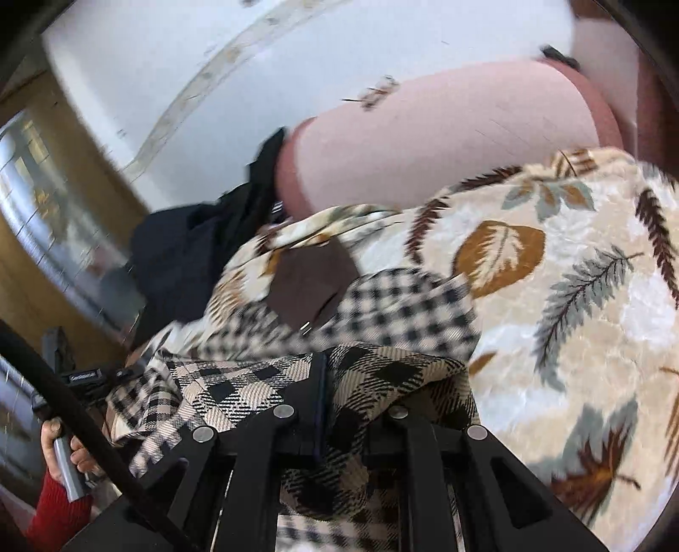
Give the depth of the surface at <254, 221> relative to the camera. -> Looks like 0.595 m.
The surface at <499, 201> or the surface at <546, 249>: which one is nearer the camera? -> Should be the surface at <546, 249>.
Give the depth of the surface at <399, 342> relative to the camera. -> Around 0.266 m.
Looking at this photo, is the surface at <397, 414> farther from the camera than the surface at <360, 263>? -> Nope.
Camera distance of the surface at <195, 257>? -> 0.534 m.
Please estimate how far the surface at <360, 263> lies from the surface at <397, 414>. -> roughly 0.345 m
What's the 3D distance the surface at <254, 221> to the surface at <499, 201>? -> Close to 0.522 m.
